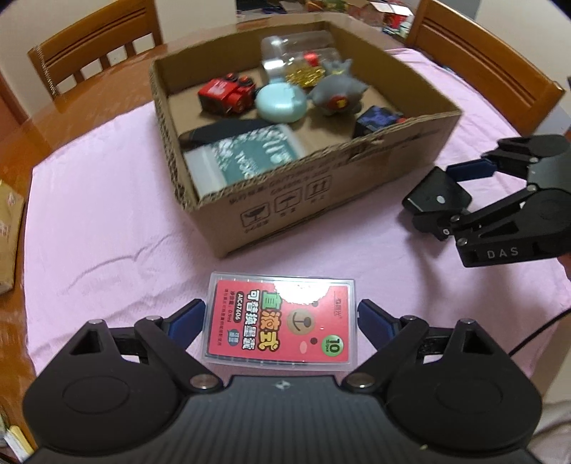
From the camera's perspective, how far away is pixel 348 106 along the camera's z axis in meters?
0.224

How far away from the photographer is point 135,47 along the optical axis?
538 millimetres

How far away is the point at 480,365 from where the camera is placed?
0.054 meters

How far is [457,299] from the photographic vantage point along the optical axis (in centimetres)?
19.0

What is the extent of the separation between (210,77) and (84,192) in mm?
214

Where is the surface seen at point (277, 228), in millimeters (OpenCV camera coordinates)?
(-4, -9, 207)

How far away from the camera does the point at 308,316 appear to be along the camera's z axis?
141mm

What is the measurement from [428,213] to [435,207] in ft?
0.054

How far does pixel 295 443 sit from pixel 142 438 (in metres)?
0.031

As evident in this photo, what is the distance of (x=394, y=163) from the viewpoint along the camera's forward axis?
20.4cm

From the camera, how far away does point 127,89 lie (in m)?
0.325

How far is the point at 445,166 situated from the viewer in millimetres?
253

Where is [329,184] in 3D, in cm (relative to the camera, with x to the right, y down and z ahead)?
(3.4, -4.0, 18.6)

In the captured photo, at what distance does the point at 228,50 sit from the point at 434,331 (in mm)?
358

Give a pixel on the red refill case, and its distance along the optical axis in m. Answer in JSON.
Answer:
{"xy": [280, 323], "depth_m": 0.140}

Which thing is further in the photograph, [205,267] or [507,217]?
[205,267]

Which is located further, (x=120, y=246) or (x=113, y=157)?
(x=113, y=157)
